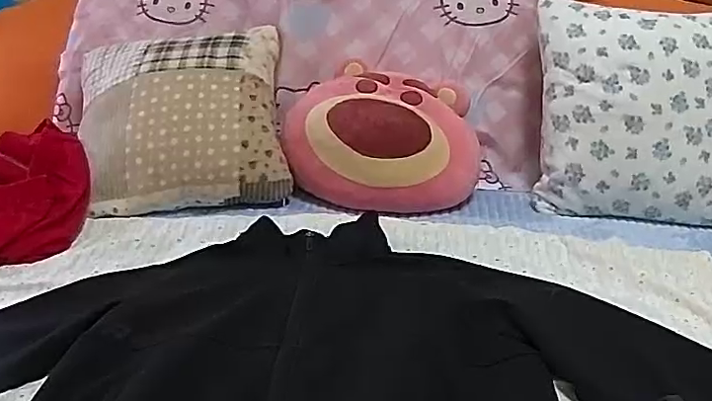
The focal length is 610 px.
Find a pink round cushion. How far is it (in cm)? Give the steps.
Position in the image: (367, 141)
Edge pixels: (286, 119), (479, 166)
Apparent span = √((479 − 286)² + (166 − 119)²) = 199 px
Physical span ≈ 34.0 cm
Distance = focal length × physical span ÷ apparent span = 610 × 34.0 ÷ 199 = 104.2 cm
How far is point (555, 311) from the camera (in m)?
0.63
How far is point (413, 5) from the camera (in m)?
1.13
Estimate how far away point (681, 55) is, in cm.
96.3
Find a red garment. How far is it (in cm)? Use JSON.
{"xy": [16, 200], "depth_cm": 80.9}
